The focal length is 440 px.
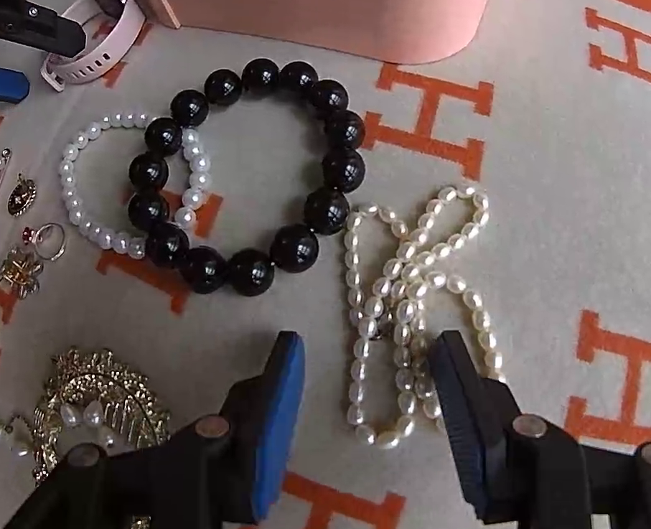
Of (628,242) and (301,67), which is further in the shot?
(301,67)

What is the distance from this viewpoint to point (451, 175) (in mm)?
145

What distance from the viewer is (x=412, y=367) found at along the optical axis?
5.04 inches

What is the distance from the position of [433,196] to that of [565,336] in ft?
0.21

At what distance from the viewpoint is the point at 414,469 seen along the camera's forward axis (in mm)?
120

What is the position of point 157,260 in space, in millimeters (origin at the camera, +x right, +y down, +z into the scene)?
(-56, 0, 139)

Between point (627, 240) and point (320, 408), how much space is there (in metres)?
0.12

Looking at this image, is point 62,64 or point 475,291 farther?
point 62,64

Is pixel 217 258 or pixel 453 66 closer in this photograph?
pixel 217 258

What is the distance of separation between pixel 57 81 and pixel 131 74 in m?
0.05

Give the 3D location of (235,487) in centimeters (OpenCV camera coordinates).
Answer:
(-1.6, 3.9, 6.8)

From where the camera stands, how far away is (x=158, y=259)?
0.14 m

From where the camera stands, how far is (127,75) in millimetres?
187

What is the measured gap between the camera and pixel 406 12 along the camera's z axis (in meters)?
0.13

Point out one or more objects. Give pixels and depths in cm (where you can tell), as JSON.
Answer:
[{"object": "woven cream blanket", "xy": [582, 180], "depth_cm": 13.6}, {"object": "black bead bracelet", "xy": [252, 171]}, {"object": "smaller white pearl bracelet", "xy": [102, 195]}, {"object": "pearl necklace", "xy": [417, 293]}]

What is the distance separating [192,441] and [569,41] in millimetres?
202

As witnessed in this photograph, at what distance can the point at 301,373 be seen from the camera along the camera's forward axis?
12.0 centimetres

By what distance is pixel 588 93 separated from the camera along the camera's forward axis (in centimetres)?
14.5
